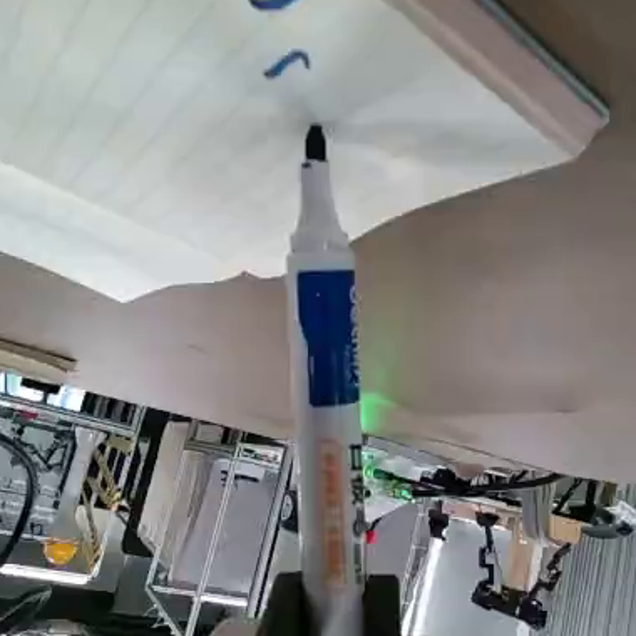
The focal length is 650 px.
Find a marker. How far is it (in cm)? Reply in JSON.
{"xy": [320, 261], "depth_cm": 12.3}
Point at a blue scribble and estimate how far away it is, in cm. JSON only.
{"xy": [280, 0], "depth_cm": 9.7}
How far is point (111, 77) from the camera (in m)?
0.127
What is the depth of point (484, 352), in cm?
31.2
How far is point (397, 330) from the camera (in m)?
0.312
